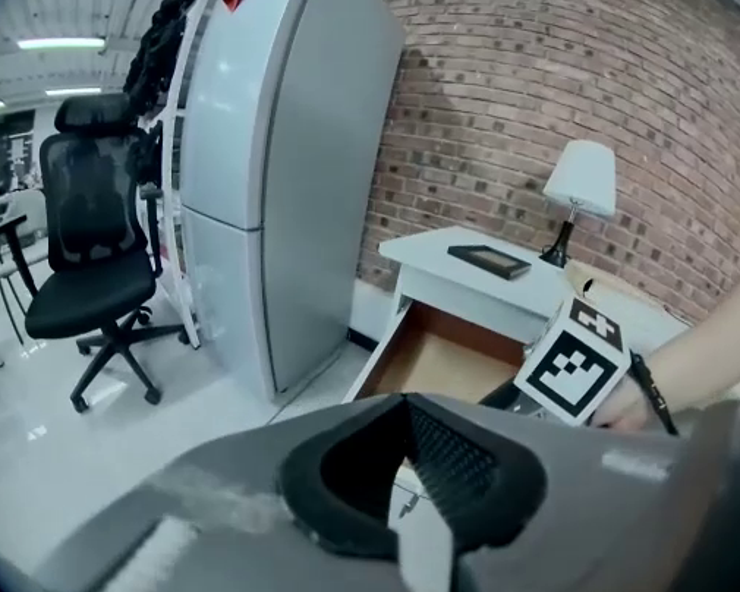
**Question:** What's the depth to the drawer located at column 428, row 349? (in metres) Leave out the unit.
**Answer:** 0.490

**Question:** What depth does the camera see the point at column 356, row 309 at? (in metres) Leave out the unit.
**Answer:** 1.192

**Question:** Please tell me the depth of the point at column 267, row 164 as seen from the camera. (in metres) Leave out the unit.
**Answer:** 0.441

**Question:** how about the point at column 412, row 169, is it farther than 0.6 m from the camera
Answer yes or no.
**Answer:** Yes

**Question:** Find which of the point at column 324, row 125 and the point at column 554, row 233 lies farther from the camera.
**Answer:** point at column 554, row 233

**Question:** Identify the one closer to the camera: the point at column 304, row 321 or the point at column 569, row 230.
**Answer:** point at column 569, row 230

